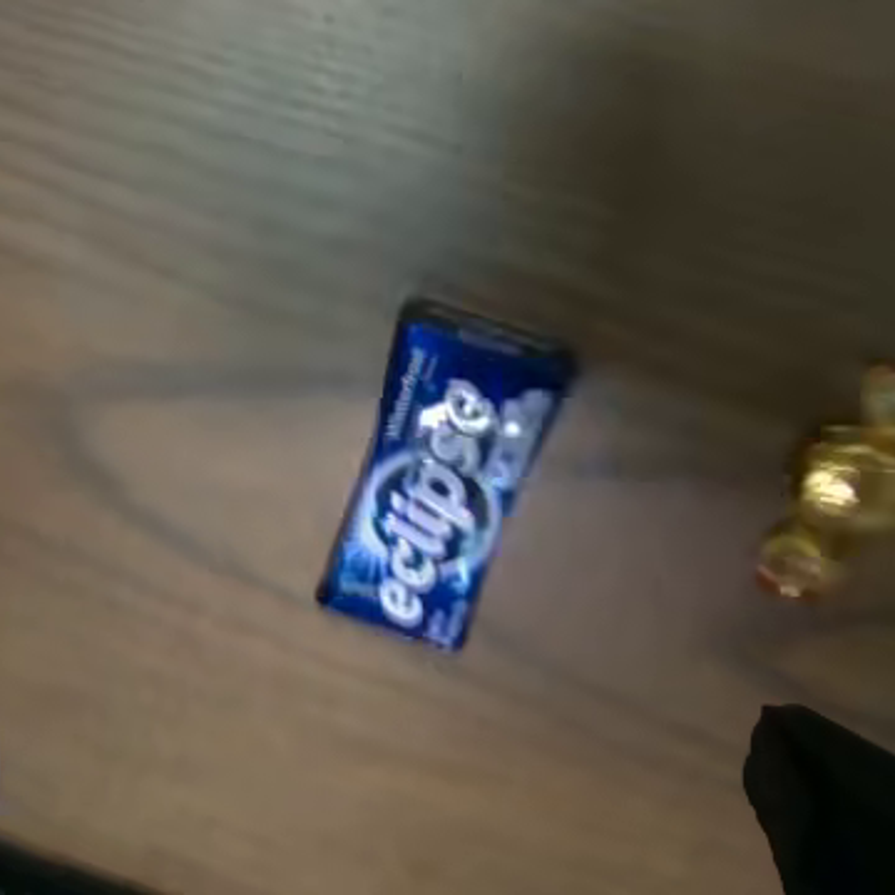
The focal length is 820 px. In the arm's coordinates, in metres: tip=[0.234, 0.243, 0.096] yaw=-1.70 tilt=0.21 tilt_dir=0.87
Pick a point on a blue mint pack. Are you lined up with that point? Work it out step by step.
Blue mint pack: at (443, 508)
Spot straight below the gripper: (462, 433)
Error right in the image ~ -0.004 m
Error up in the image ~ -0.020 m
Image right, in the arm's axes = (cos(yaw), sin(yaw)) = (cos(-1.70), sin(-1.70)) = (-0.129, -0.992)
Image up, in the arm's axes = (-sin(yaw), cos(yaw)) = (0.992, -0.129)
Move = error right * image right + error up * image up = -0.004 * (-0.129, -0.992) + (-0.020) * (0.992, -0.129) = (-0.019, 0.007) m
Target = tip + move = (0.234, 0.243) + (-0.019, 0.007) = (0.215, 0.250) m
Length of the move = sqrt((-0.019)**2 + 0.007**2) = 0.02025 m
Lined up (within 0.02 m)? 0.02025 >= 0.02, so no
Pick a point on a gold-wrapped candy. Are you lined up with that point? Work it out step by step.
Gold-wrapped candy: at (851, 481)
Spot straight below the gripper: (462, 433)
Error right in the image ~ 0.083 m
Error up in the image ~ -0.002 m
Image right, in the arm's axes = (cos(yaw), sin(yaw)) = (cos(-1.70), sin(-1.70)) = (-0.129, -0.992)
Image up, in the arm's axes = (-sin(yaw), cos(yaw)) = (0.992, -0.129)
Move = error right * image right + error up * image up = 0.083 * (-0.129, -0.992) + (-0.002) * (0.992, -0.129) = (-0.013, -0.082) m
Target = tip + move = (0.234, 0.243) + (-0.013, -0.082) = (0.221, 0.161) m
Length of the move = sqrt((-0.013)**2 + (-0.082)**2) = 0.083 m
Lined up (within 0.02 m)? 0.083 >= 0.02, so no
